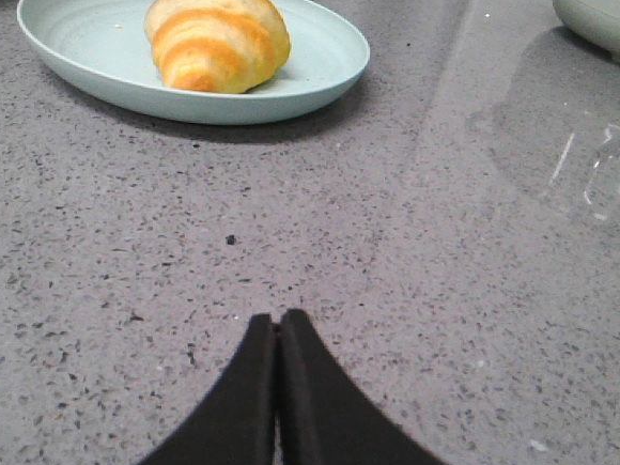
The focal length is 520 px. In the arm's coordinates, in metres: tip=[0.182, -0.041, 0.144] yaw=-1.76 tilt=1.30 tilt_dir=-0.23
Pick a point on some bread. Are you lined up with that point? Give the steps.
Bread: pixel (216, 35)
Spot straight below the gripper: (268, 444)
Error right in the image ≈ -0.030 m
Error up in the image ≈ 0.199 m
Image right, in the arm's axes = (cos(yaw), sin(yaw)) = (cos(-1.76), sin(-1.76)) = (-0.188, -0.982)
Image up, in the arm's axes = (-sin(yaw), cos(yaw)) = (0.982, -0.188)
Move = error right × image right + error up × image up = -0.030 × (-0.188, -0.982) + 0.199 × (0.982, -0.188) = (0.201, -0.008) m
Goal = tip + move = (0.182, -0.041) + (0.201, -0.008) = (0.383, -0.049) m
Length of the move = √(0.201² + (-0.008)²) = 0.201 m
Lined up (within 0.02 m)? 0.201 ≥ 0.02, so no
